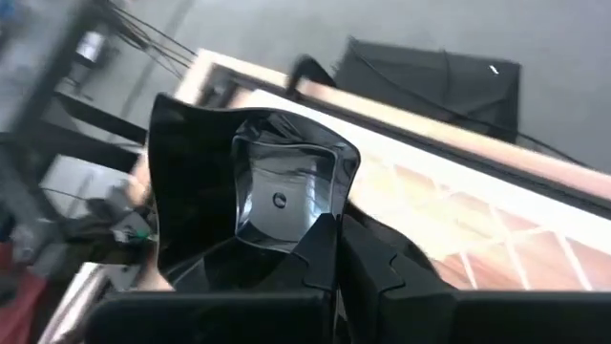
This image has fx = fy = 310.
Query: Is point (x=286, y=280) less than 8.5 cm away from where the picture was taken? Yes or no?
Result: Yes.
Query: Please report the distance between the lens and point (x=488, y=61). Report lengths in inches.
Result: Approx. 27.1 in.
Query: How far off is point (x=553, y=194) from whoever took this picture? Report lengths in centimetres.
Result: Approx. 28.0 cm.
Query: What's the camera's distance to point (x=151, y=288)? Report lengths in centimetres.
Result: Approx. 53.2 cm.
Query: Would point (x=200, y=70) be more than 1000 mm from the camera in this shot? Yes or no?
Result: No.
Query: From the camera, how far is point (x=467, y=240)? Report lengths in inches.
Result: Approx. 12.3 in.
